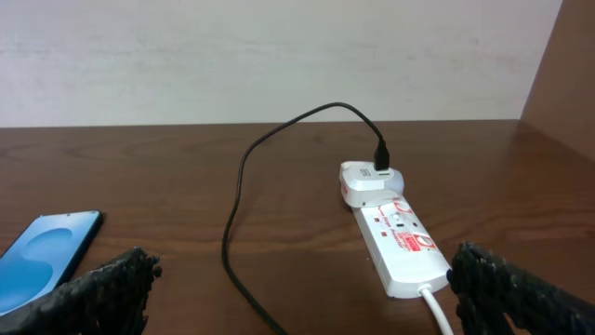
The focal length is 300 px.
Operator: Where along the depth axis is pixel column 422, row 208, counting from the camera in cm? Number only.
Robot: 38.9
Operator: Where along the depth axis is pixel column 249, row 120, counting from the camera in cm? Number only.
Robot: 60.2
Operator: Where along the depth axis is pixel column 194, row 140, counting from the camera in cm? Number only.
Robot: 53.4
